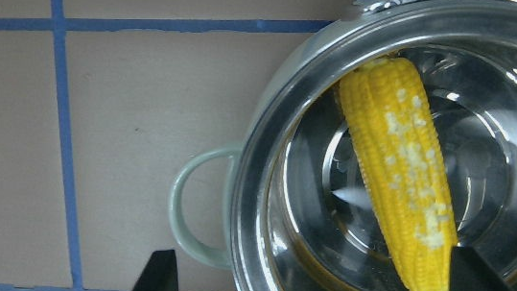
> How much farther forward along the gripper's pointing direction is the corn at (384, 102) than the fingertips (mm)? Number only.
109
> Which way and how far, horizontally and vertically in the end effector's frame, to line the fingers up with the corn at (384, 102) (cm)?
right by 5.2, up by 4.4
